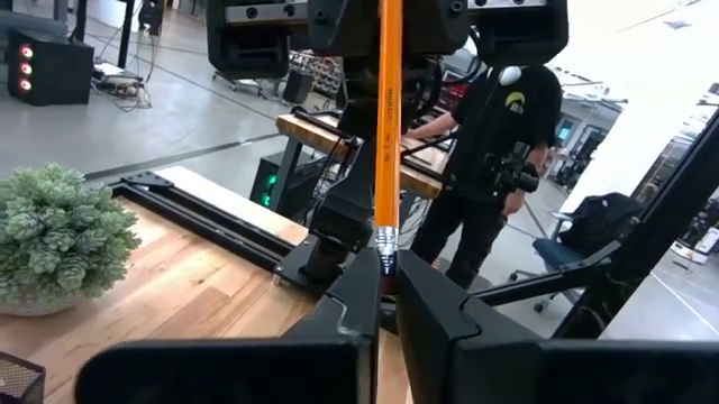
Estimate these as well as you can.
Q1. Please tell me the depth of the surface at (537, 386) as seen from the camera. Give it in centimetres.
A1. About 3.7 centimeters from the camera.

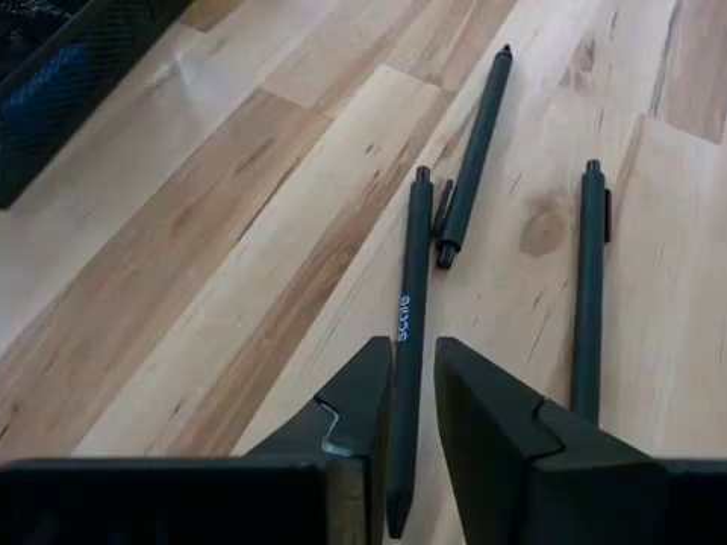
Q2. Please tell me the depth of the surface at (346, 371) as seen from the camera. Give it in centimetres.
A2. About 8.5 centimeters from the camera.

